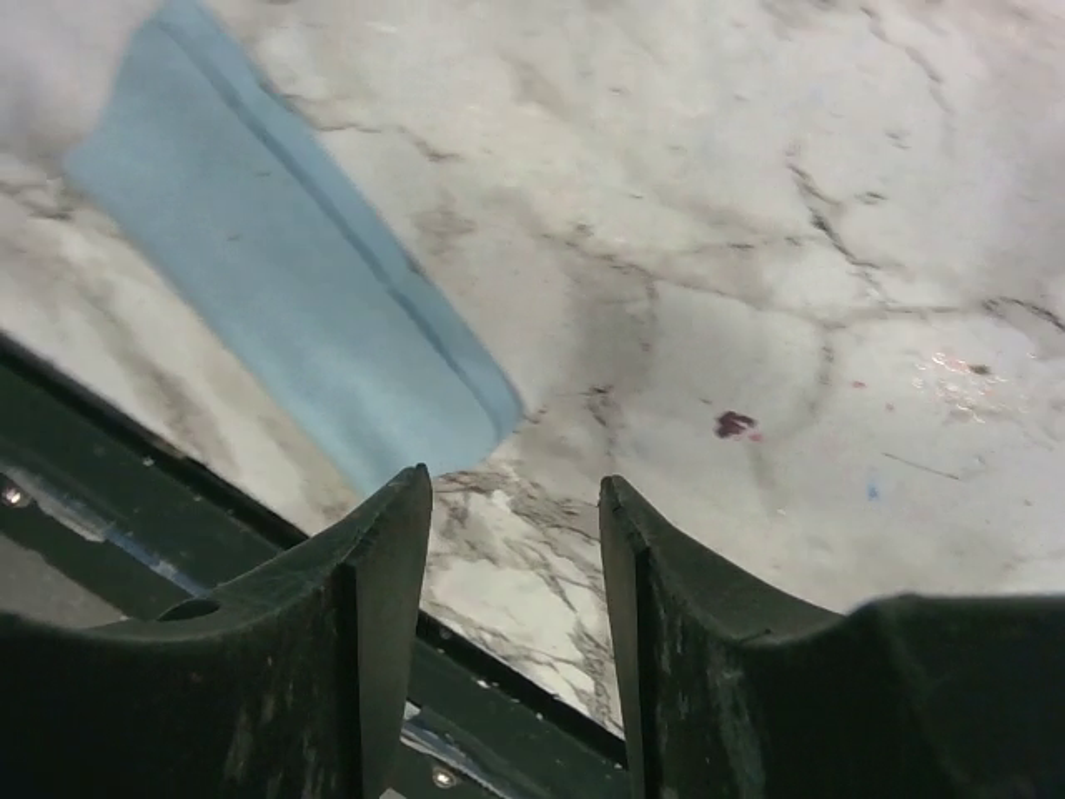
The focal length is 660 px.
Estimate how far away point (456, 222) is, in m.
0.161
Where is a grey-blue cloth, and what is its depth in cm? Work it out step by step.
Location: (212, 175)
Edges: (120, 74), (477, 461)
Size in pixels = sqrt((477 - 120)**2 + (461 - 74)**2) = 527 px
Real size ~ 14.3 cm
Distance from the camera = focal length * real size / size in pixels = 660 * 14.3 / 527 = 17.9 cm
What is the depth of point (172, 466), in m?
0.262
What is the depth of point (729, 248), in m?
0.142
